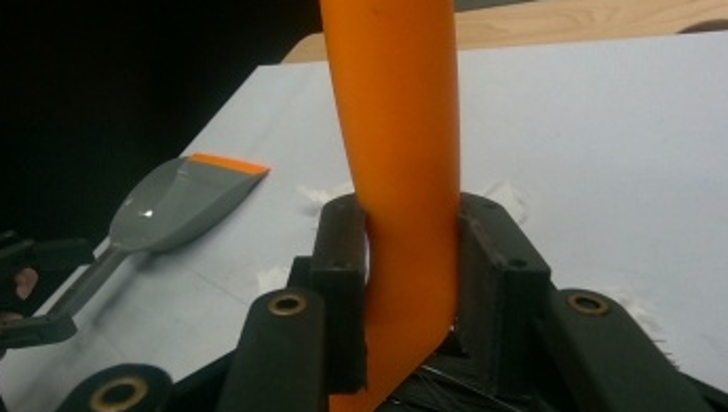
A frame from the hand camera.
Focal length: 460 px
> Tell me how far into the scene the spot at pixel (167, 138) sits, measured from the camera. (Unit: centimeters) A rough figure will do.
About 94 centimeters from the camera.
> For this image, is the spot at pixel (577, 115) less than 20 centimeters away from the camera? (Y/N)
N
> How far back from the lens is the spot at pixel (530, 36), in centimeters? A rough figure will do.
Close to 43 centimeters.
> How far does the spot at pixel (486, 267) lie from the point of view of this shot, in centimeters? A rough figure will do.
The camera is 8 centimeters from the spot at pixel (486, 267).
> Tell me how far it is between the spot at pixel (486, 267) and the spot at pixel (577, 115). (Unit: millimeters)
I get 272 millimeters.
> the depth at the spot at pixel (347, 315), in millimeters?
Close to 76 millimeters.
